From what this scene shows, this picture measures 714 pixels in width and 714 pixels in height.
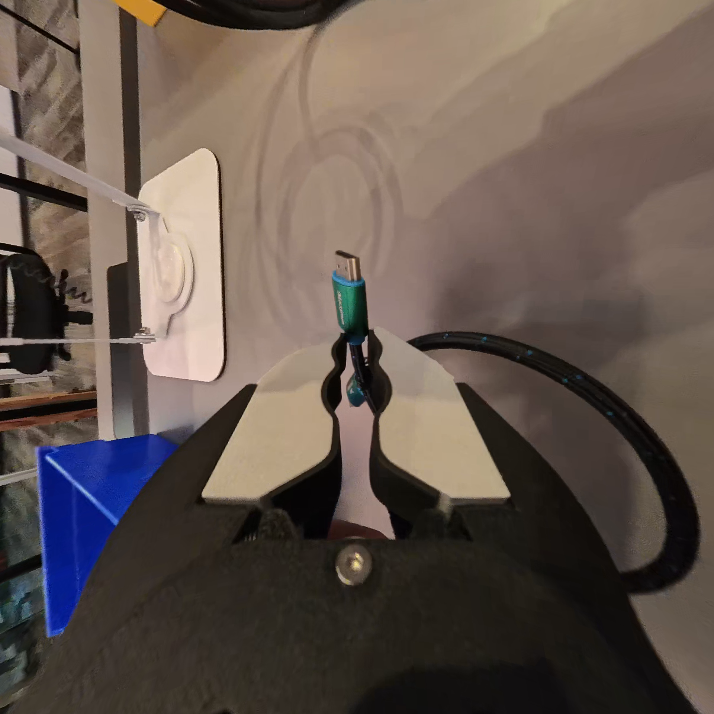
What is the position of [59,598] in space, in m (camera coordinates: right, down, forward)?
(-0.321, 0.261, 0.324)

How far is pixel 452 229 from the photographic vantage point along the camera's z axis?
17.0 centimetres

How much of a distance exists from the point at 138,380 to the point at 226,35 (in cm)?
38.7

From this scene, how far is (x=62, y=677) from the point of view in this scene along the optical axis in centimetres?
4.1

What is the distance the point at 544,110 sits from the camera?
144mm

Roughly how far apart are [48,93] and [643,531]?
4.516 m

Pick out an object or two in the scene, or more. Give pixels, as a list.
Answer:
- blue bin [89,501]

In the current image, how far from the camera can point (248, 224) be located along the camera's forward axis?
264 mm

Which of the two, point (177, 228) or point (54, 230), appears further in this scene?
point (54, 230)

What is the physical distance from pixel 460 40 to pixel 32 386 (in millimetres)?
4743

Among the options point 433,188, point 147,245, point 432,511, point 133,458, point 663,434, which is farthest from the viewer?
point 147,245

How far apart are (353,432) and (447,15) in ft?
0.828

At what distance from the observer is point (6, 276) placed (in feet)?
4.735

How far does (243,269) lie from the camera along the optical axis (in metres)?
0.271

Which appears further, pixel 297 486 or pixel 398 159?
pixel 398 159

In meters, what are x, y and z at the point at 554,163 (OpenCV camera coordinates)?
(0.094, -0.092, 0.142)

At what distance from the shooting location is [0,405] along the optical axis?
5.918ft

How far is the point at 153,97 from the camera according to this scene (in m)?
0.339
